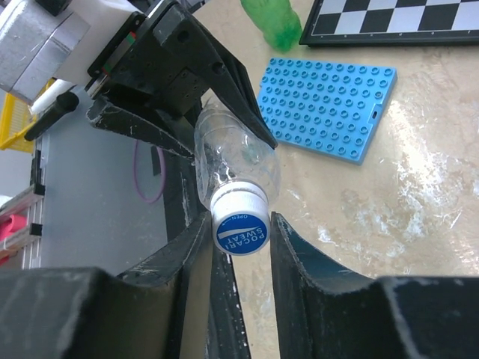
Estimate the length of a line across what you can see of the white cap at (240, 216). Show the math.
Physical size ~ 3.7 cm
Opposite edges: (237, 182), (244, 254)
Size in the image = sqrt((244 - 237)**2 + (254 - 182)**2) = 72 px
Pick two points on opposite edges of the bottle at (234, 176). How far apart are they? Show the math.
Physical size ~ 5.2 cm
Opposite edges: (197, 179), (279, 173)
Size in the image = sqrt((279 - 197)**2 + (179 - 173)**2) = 82 px
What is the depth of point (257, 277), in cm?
40.0
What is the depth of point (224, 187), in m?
0.154
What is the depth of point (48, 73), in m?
0.130
